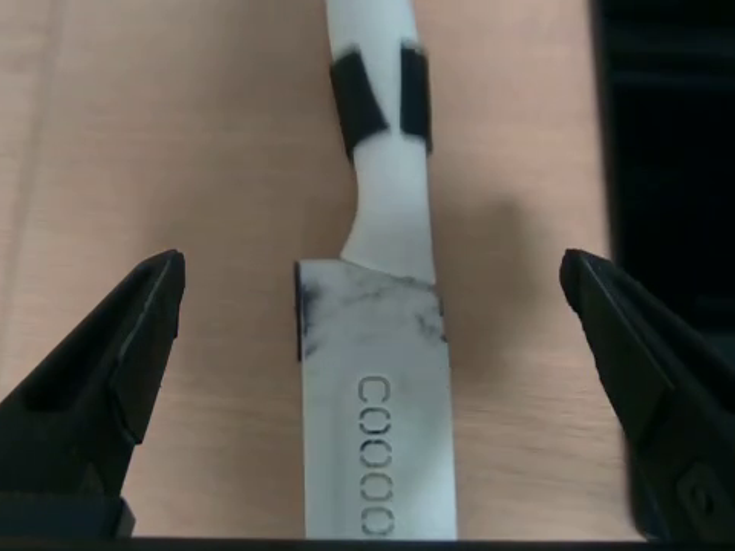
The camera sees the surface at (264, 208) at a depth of 18.2 centimetres.
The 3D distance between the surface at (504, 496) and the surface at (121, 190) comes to 17.1 centimetres.
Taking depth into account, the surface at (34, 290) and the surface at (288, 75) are 12.3 centimetres apart.
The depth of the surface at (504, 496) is 16.5 centimetres.
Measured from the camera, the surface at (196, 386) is 16.6 centimetres away.
